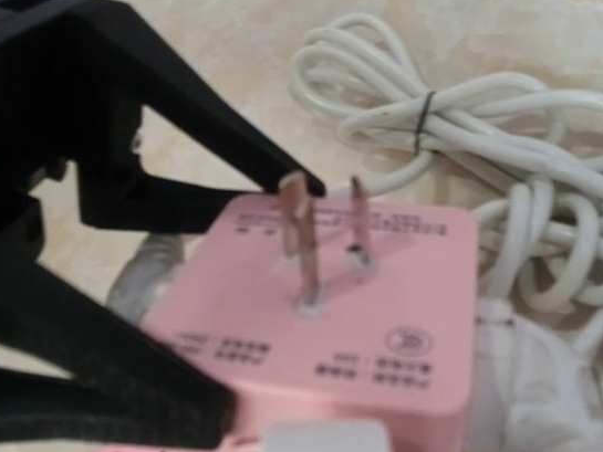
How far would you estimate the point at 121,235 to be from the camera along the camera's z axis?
376 mm

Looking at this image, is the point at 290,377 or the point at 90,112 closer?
the point at 290,377

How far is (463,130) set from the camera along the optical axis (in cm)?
21.9

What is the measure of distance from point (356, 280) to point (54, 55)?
0.310ft

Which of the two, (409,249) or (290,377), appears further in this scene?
(409,249)

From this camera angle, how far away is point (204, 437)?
8.9cm

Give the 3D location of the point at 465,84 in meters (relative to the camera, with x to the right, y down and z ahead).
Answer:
(0.066, -0.058, 0.220)

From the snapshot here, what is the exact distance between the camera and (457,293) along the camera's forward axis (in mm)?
101

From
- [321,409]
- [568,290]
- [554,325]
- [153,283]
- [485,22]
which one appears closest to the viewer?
[321,409]

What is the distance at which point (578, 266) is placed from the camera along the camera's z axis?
0.173 metres

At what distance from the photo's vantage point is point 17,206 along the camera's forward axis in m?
0.145

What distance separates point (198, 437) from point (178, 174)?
28.8 cm

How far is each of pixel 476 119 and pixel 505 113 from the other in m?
0.012

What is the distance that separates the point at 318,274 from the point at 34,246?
0.295ft

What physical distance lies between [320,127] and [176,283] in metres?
0.206

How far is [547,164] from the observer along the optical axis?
0.611 feet

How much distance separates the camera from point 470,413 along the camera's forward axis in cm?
9.7

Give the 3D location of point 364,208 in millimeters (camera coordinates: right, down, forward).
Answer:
(14, -4, 122)

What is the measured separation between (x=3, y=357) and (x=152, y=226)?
13.39 inches

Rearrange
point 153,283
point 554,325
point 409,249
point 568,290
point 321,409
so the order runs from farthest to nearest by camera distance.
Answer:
point 554,325
point 568,290
point 153,283
point 409,249
point 321,409

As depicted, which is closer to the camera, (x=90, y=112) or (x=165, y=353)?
(x=165, y=353)

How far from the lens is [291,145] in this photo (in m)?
0.312

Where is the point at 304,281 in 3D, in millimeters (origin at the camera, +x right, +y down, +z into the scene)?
(1, 10, 105)
